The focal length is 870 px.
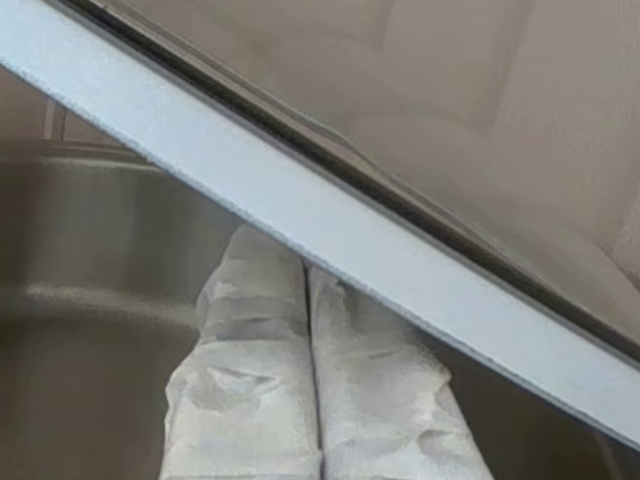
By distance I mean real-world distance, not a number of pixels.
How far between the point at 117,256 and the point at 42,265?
3.6 centimetres

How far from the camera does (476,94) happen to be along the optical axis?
0.424 metres

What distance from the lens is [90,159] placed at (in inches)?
15.32

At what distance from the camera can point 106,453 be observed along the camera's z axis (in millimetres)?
356

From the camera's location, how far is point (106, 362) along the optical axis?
39.0 centimetres

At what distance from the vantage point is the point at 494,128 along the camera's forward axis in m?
0.420

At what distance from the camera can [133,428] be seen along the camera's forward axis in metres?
0.365

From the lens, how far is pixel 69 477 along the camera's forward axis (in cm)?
34.3

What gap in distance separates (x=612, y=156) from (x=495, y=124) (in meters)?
0.057

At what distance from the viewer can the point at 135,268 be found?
16.06 inches

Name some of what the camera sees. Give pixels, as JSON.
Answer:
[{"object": "lid", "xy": [230, 151]}]

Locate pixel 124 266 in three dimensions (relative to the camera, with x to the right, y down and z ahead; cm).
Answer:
(-9.4, 1.3, 40.7)

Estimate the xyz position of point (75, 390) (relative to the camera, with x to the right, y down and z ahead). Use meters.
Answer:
(-0.110, 0.068, 0.377)
